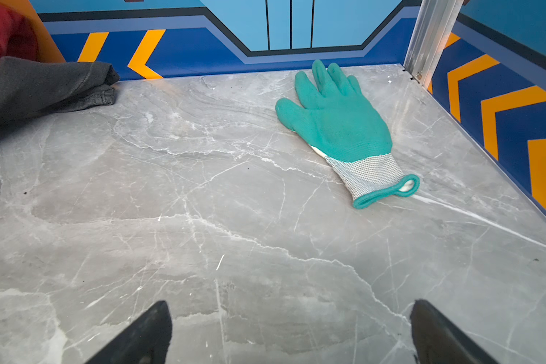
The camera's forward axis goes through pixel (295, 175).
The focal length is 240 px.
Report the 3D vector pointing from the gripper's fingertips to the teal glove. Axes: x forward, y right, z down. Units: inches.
(6.7, 2.2, -3.9)
